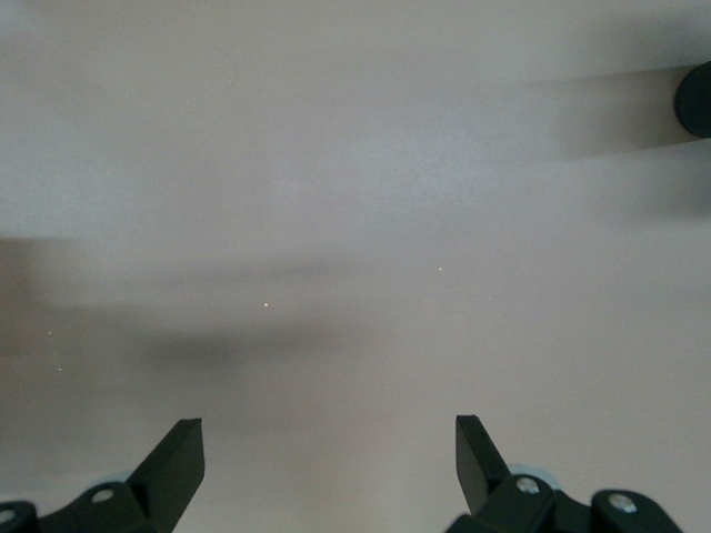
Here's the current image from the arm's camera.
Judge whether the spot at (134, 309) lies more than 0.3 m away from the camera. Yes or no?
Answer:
yes
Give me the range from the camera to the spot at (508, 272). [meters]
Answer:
0.592 m
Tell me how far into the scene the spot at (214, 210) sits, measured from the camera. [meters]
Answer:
0.582 m
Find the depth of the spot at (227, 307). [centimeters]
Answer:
60.1 cm
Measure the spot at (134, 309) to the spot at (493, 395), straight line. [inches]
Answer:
20.7 in
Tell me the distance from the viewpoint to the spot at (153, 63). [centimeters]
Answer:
55.6 cm
